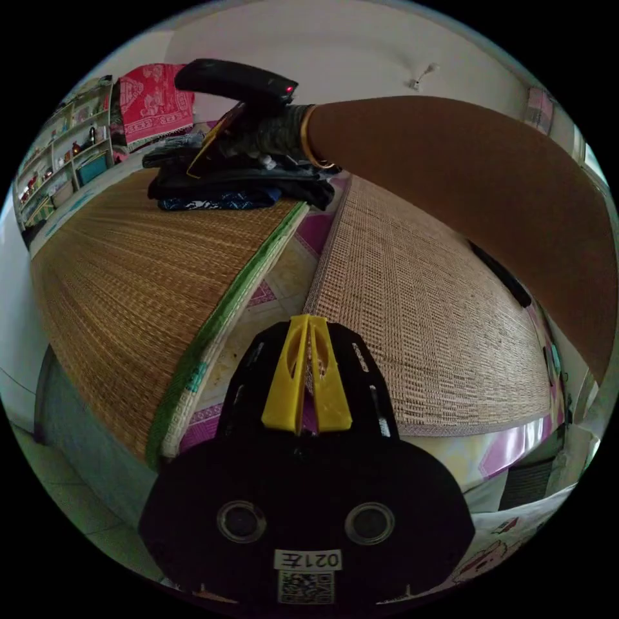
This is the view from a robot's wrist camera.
> From this vantage point, how far off is the blue patterned garment at (x=213, y=203) (millimeters)? Tell me briefly.
Somewhere near 341 mm.
> I'm trying to figure out if the point at (x=338, y=213) or the point at (x=164, y=357) is closer to the camera. Which? Answer in a sentence.
The point at (x=164, y=357) is nearer the lens.
> Tell me how far into the scene the point at (x=265, y=265) sits, measured from the camera. (Unit: millimeters) Tell me briefly.
About 296 mm from the camera.
> please estimate depth for the point at (x=284, y=280)
(Unit: millimeters) Answer in a sentence.
It's 313 mm away.
